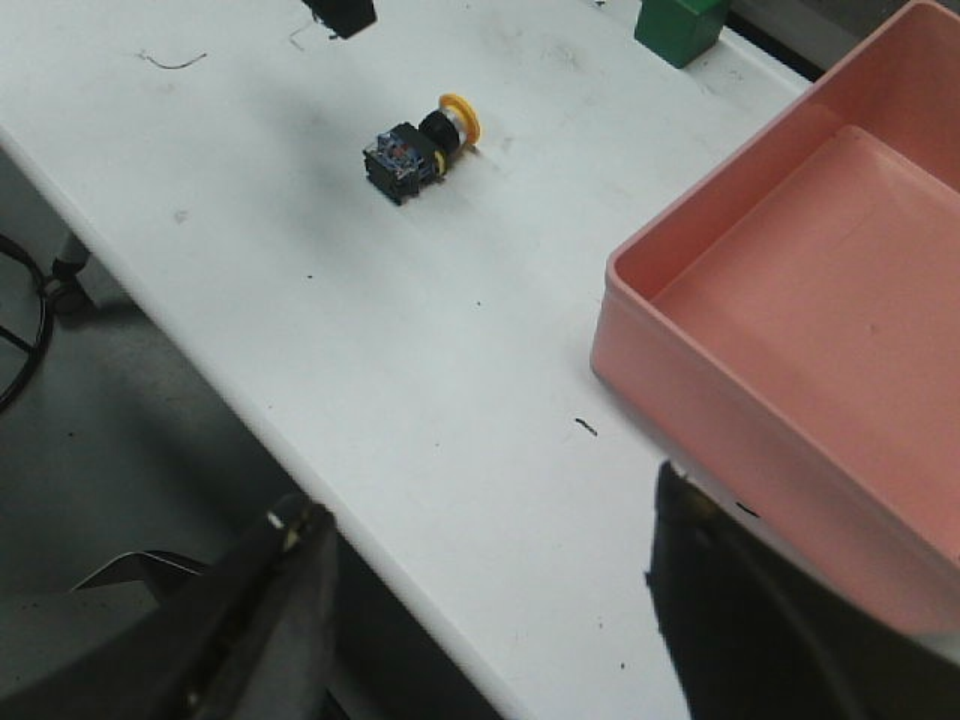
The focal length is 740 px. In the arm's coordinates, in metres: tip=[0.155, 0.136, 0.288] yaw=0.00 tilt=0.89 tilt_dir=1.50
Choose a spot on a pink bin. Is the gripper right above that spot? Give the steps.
Pink bin: pixel (810, 315)
Where the gripper would land: (445, 704)
Offset right in the picture ~ 0.228 m
Offset up in the picture ~ 0.220 m
Picture right, in the arm's axes = (cos(yaw), sin(yaw)) = (cos(0.00), sin(0.00)) = (1.000, 0.000)
Picture up, in the arm's axes = (-sin(yaw), cos(yaw)) = (0.000, 1.000)
Move = offset right * picture right + offset up * picture up = 0.228 * (1.000, 0.000) + 0.220 * (0.000, 1.000) = (0.228, 0.220) m
New position = tip + move = (0.155, 0.136) + (0.228, 0.220) = (0.383, 0.356) m
Distance to move = sqrt(0.228**2 + 0.220**2) = 0.317 m
Lined up (within 0.02 m)? 0.317 >= 0.02, so no
